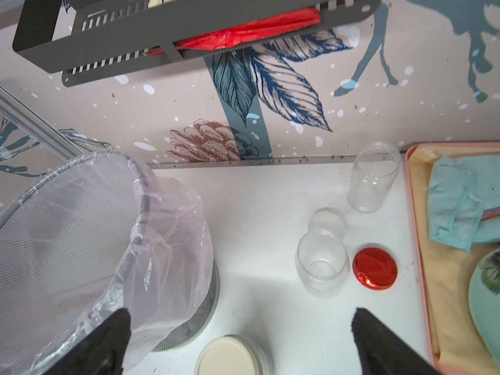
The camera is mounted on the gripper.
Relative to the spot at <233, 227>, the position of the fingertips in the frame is lower.
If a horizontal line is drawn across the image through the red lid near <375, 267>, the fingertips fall below it.
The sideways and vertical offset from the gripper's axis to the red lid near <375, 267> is 22 cm to the right and 18 cm down.
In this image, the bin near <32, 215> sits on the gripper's left.
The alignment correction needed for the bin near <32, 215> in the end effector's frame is 29 cm to the left and 8 cm down.
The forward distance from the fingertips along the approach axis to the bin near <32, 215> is 20 cm.
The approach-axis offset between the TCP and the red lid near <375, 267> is 22 cm.
